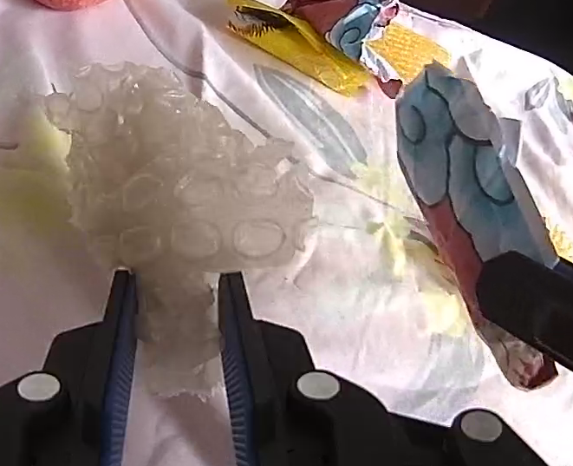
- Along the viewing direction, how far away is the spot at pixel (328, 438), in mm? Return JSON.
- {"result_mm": 77}
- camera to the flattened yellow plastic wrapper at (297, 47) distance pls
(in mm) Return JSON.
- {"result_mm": 295}
